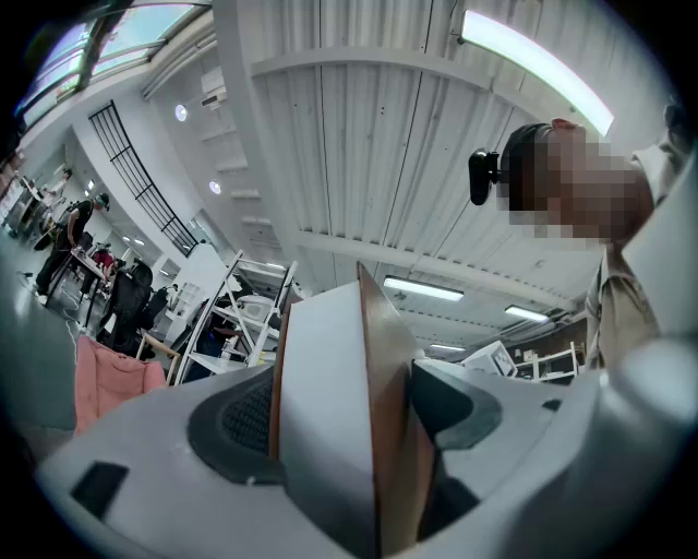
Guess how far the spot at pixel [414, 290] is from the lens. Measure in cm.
That's 227 cm.

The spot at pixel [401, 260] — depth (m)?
Approximately 2.10 m.

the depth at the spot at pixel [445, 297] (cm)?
Around 221 cm.

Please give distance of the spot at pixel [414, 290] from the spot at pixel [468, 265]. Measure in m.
Looks like 0.88 m.

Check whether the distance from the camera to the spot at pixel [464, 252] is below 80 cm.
no

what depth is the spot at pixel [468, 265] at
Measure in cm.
The camera is 208 cm from the spot at pixel [468, 265].

